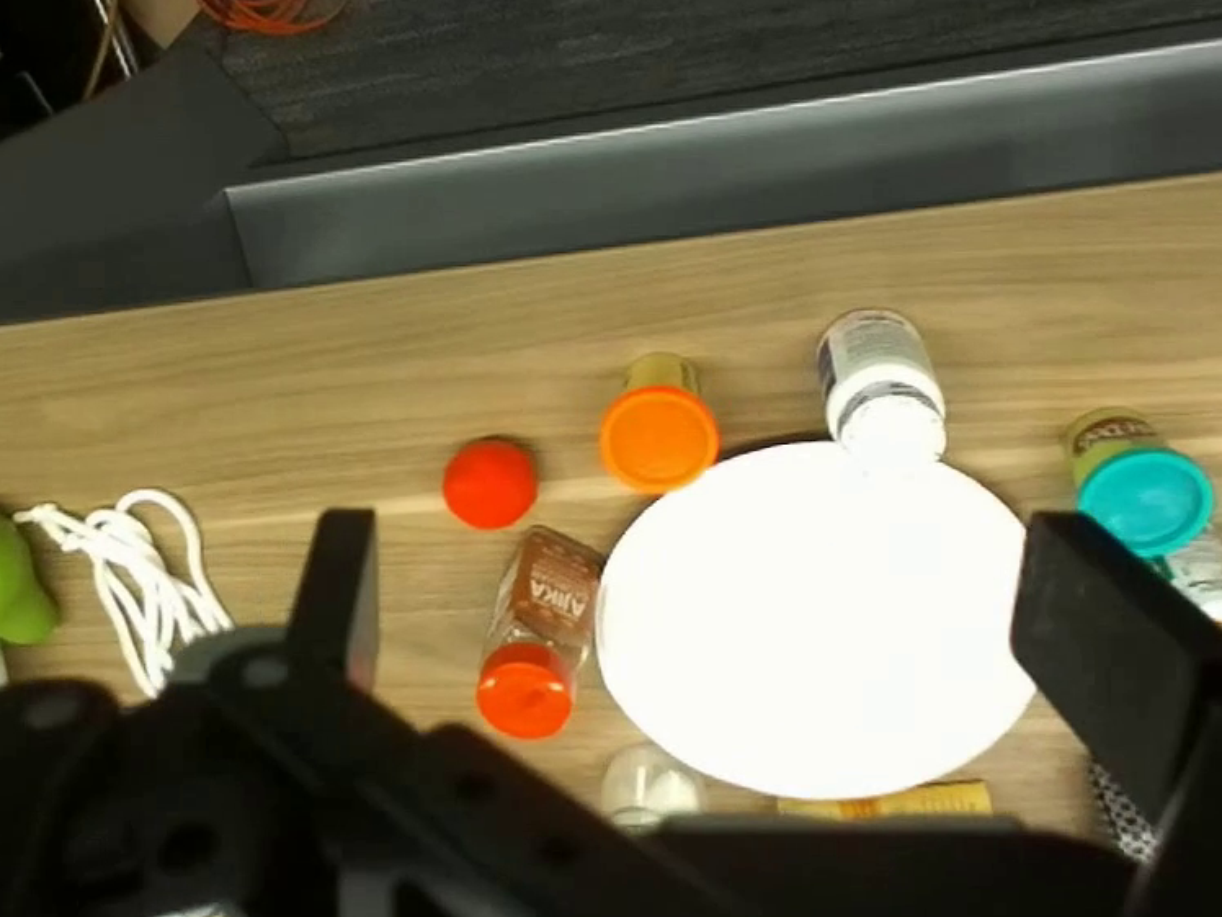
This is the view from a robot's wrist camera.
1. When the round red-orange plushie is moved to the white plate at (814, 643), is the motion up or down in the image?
Down.
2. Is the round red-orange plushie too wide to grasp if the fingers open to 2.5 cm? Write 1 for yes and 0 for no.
1
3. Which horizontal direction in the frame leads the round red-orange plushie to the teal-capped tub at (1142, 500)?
Right.
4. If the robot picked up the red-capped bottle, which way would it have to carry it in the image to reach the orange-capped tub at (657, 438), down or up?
Up.
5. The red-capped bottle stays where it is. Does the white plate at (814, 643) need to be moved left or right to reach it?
Left.
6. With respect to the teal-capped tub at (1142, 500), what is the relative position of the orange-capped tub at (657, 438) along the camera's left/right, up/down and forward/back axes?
Left by 19.9 cm; up by 2.5 cm; forward by 2.5 cm.
